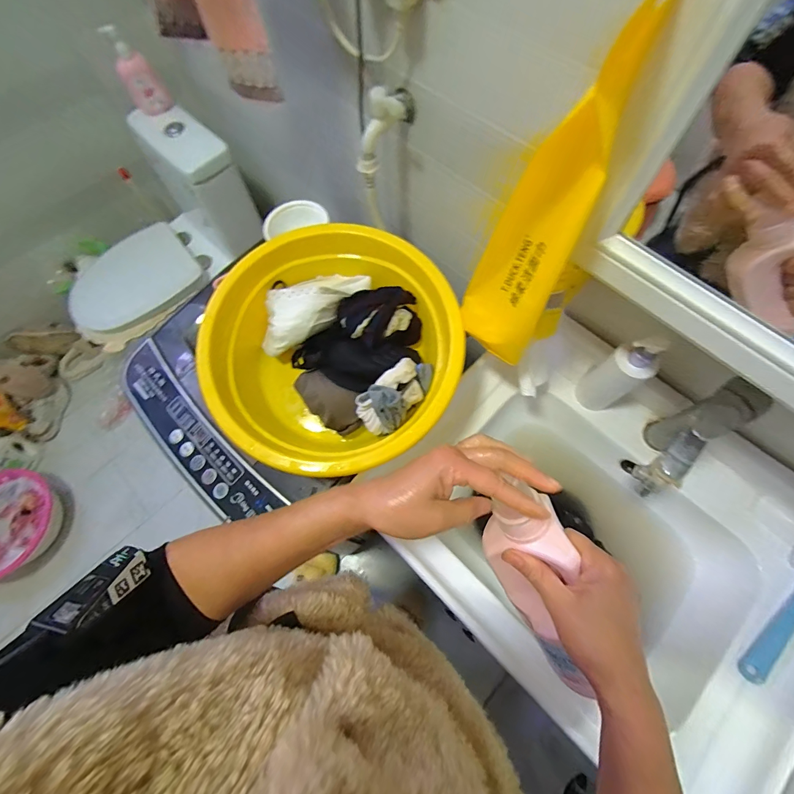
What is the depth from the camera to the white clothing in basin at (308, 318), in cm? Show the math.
Edge pixels: (263, 350), (370, 277)
True size across the view ≈ 20.0 cm
Apparent size = √((370 − 263)² + (350 − 277)²) = 130 px
Focal length ≈ 380 px
Depth = focal length × true size / apparent size = 380 × 20.0 / 130 = 58.5 cm
